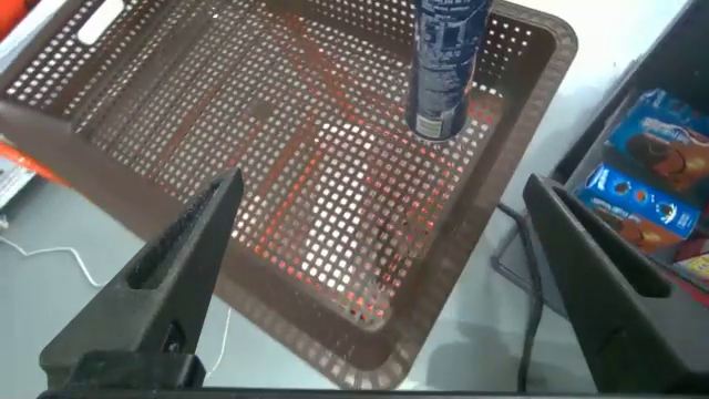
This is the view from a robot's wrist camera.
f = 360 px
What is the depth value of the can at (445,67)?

It's about 0.249 m away.

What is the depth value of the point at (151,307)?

It's about 0.073 m away.

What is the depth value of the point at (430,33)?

It's about 0.228 m away.

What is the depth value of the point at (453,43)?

It's about 0.228 m away.

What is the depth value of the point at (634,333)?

It's about 0.074 m away.

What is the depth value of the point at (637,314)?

It's about 0.074 m away.

